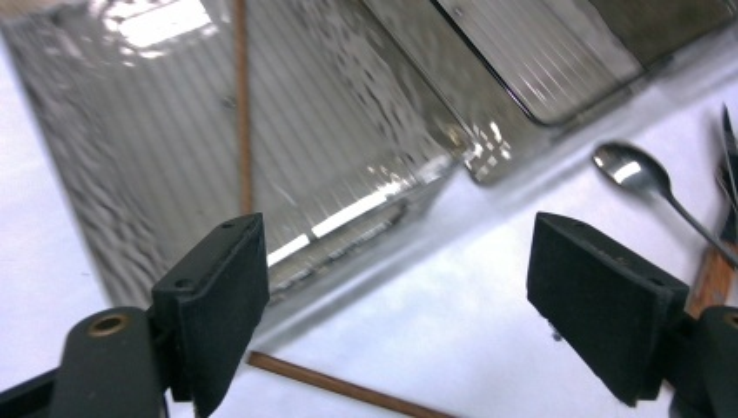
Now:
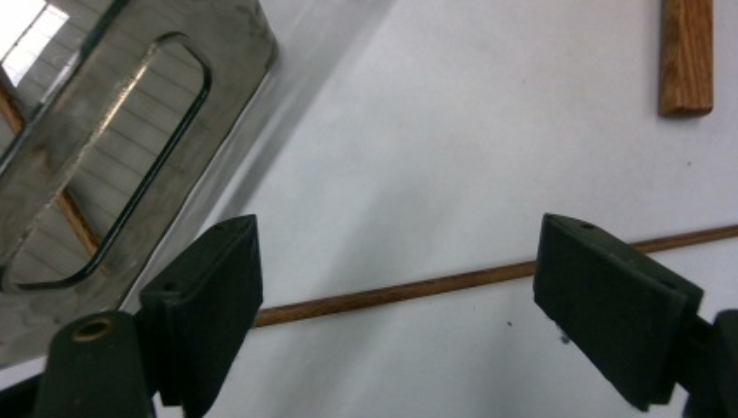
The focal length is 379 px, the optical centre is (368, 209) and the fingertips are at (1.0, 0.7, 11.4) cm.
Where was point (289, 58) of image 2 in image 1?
[432, 215]
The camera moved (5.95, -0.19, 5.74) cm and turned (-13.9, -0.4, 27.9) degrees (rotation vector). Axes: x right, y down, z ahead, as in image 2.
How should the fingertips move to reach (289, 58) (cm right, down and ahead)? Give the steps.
Same point in image 1: (432, 215)
Lens distortion: small
With the camera's turn undone = (432, 215) rotated by (13.9, 0.4, -27.9) degrees = (410, 92)
Shift in x = 410 − 289 = 121 px
Pixels from centre = 410 − 368 = 42 px
Depth = (focal length × move right − pixels from centre × move ahead) / shift = (379 × 5.95 − 42 × 5.74) / 121 = (2255.05 − 241.08) / 121 = 2013.97 / 121 = 16.6 cm
Right of the camera = (x − centre x) × depth / focal length = (289 − 368) × 16.6 / 379 = -3.5 cm
Down from the camera = (y − centre y) × depth / focal length = (58 − 209) × 16.6 / 379 = -6.6 cm
From the fingertips = (right, down, depth) − fingertips = (-3.5, -6.6, 16.6) − (1.0, 0.7, 11.4) = (-4.5, -7.3, 5.2) cm
Would the fingertips close on that exact spot? no
